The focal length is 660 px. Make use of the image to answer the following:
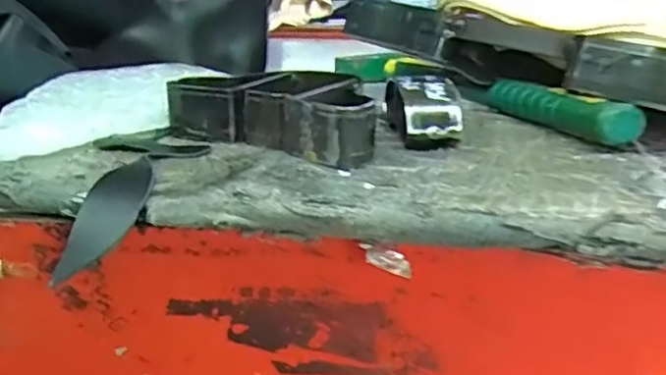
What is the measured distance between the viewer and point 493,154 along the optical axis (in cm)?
36.3

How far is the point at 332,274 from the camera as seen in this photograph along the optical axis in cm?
31.0

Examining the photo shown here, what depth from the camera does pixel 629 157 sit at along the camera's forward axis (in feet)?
1.163

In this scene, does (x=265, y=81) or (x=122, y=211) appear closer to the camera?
(x=122, y=211)

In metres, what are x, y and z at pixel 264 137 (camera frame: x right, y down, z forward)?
(-0.039, -0.028, 0.372)

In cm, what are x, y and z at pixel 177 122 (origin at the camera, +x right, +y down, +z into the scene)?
(-9.5, -4.0, 40.0)

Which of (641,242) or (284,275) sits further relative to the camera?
(284,275)

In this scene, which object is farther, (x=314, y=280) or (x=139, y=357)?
(x=139, y=357)

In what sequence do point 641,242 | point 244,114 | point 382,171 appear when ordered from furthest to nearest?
point 244,114, point 382,171, point 641,242

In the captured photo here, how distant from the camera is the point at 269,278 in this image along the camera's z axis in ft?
1.040

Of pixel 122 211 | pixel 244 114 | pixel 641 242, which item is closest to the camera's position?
pixel 641 242

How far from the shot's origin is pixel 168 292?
32.5 centimetres

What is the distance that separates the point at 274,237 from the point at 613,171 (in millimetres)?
171

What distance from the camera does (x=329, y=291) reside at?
313 millimetres

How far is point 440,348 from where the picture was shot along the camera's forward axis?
32.0cm

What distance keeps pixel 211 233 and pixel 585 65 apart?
230 mm

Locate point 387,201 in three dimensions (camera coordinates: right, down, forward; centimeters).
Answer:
(2.4, 0.6, 29.4)

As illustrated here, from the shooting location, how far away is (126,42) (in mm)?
554

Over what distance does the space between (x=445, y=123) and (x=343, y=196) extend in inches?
3.74

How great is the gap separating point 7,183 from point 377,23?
279 millimetres

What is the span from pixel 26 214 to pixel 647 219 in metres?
0.285

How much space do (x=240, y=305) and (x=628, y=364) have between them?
0.620 ft

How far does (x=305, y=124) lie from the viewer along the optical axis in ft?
1.120
